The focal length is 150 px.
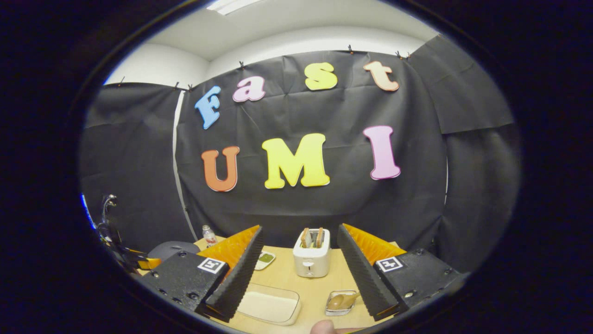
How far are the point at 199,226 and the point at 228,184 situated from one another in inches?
21.09

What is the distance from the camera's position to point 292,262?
1.853 feet

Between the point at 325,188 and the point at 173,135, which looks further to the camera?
the point at 173,135

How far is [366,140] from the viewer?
28.90 inches

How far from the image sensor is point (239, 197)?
87.3 cm

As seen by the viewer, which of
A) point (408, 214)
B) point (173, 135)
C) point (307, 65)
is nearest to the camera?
point (408, 214)

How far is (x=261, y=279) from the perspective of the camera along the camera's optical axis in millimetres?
443

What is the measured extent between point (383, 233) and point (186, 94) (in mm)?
1960

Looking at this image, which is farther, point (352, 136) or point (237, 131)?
point (237, 131)

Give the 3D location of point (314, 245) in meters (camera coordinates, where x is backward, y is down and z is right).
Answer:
(-0.502, 0.324, 0.060)

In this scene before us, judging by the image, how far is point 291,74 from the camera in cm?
80.2

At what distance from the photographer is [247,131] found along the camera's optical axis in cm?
86.9

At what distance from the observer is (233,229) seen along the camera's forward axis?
87.3 centimetres

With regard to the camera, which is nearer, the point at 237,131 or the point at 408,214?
the point at 408,214

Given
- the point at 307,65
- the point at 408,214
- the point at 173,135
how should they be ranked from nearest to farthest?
the point at 408,214 < the point at 307,65 < the point at 173,135

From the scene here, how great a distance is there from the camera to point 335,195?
76.4 centimetres

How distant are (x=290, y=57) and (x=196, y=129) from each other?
37.27 inches

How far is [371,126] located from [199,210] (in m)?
1.344

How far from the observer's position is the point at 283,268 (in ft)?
1.706

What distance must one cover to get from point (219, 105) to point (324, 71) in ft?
2.572

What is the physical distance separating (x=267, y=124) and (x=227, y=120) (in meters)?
0.302

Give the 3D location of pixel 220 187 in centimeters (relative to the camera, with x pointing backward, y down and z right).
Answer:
(-89.1, 13.2, -51.6)

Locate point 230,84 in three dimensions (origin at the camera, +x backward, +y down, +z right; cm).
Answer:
(-87.6, -73.8, -51.9)
